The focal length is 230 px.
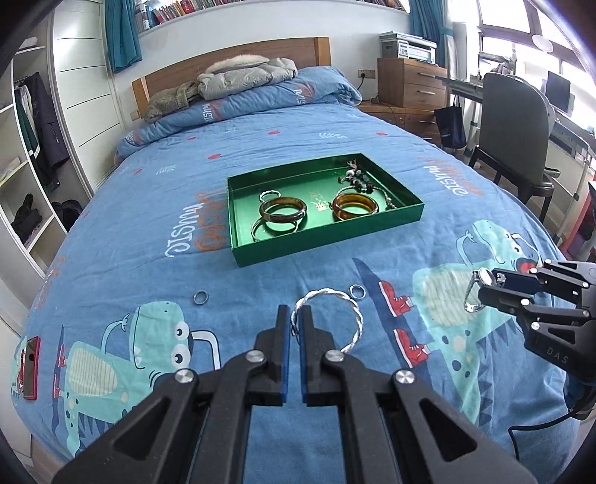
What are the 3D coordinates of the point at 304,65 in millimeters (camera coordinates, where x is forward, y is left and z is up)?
(1330, -73, 1421)

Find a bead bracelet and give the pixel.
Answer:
(355, 178)

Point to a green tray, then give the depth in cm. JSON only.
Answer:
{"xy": [328, 238], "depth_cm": 31.1}

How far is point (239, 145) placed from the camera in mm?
701

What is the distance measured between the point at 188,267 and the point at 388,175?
38.5 centimetres

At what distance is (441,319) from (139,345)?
15.08 inches

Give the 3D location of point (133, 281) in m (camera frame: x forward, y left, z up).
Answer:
(0.307, 0.268, -0.051)

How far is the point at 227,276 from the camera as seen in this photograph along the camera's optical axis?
11.71 inches

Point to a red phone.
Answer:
(30, 366)

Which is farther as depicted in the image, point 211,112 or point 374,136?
point 211,112

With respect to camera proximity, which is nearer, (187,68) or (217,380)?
(217,380)

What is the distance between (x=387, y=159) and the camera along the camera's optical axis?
51.7 centimetres

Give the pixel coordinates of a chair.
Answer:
(513, 123)

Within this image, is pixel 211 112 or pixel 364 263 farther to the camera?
pixel 211 112

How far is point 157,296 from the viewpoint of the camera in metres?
0.283

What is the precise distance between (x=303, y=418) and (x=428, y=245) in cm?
28.2

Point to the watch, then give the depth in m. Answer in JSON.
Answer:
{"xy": [475, 290], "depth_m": 0.234}

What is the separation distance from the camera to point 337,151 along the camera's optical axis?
1.898ft

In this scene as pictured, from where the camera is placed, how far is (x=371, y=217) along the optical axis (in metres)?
0.306

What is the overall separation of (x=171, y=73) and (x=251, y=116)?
92.6cm

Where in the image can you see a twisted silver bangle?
(335, 298)

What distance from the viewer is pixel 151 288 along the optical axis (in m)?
0.294

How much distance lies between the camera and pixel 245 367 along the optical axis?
72mm
